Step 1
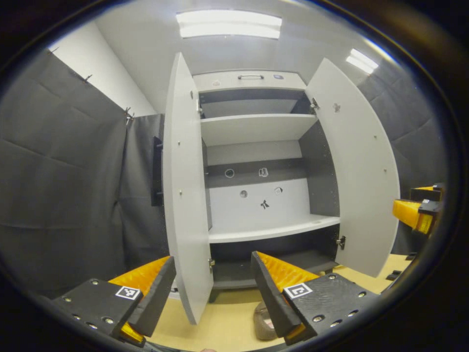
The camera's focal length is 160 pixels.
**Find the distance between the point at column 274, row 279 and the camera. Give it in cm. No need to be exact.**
10 centimetres

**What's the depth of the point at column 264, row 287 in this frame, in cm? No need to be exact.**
9 centimetres

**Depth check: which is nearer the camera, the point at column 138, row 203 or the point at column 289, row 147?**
the point at column 289, row 147

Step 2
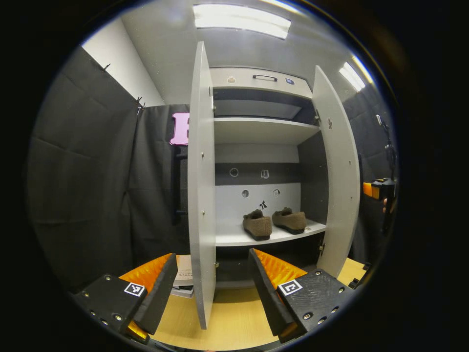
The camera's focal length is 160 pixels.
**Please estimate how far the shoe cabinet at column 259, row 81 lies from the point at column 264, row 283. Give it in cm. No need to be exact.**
73 centimetres

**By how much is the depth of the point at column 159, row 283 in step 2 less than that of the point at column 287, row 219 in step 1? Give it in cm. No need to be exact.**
64 centimetres

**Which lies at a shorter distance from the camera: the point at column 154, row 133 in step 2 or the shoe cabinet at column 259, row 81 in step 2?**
the shoe cabinet at column 259, row 81 in step 2

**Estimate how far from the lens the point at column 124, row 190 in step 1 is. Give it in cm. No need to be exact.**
109 centimetres

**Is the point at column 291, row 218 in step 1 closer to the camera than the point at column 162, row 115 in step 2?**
yes

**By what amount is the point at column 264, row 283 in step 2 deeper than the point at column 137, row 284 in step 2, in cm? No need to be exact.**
3 centimetres

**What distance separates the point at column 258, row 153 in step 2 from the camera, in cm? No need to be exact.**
80 centimetres

